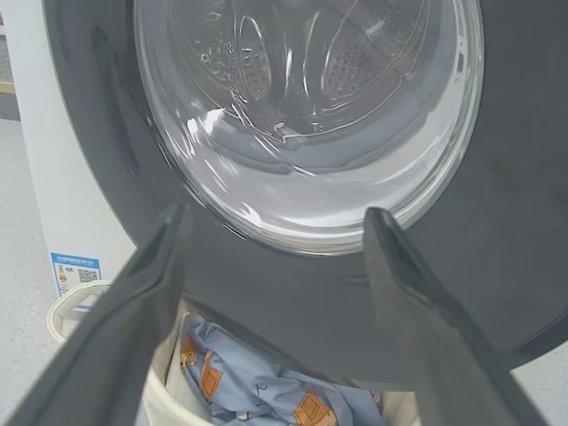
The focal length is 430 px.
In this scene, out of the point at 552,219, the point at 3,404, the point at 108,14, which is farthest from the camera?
the point at 3,404

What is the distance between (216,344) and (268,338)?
0.072m

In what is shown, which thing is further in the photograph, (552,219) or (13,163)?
(13,163)

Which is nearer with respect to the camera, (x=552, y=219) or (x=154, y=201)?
(x=552, y=219)

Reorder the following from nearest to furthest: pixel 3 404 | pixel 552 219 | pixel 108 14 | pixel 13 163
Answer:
pixel 552 219
pixel 108 14
pixel 3 404
pixel 13 163

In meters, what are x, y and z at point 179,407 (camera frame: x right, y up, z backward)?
(-0.089, -0.168, -0.391)

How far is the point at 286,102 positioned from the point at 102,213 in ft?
0.919

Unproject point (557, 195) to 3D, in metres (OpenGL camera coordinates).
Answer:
(0.139, 0.009, -0.216)

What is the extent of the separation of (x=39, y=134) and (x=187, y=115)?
0.584 ft

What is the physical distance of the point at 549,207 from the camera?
8.70 inches

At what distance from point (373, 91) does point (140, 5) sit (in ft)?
0.843

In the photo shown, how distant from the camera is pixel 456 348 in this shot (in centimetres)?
6.7

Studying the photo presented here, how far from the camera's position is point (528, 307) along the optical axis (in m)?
0.242

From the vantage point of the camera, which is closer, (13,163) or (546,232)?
(546,232)

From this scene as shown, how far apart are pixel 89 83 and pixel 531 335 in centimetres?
42.7

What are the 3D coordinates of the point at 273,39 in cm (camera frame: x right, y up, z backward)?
(-1.1, 18.6, -45.0)

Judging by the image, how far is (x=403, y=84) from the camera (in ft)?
1.502

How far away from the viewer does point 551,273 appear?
0.748ft

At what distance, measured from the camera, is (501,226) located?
247 millimetres

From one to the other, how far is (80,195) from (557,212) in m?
0.519

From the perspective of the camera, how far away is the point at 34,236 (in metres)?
0.846

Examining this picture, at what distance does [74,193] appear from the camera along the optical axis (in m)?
0.550

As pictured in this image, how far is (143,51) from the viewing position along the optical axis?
1.408 ft
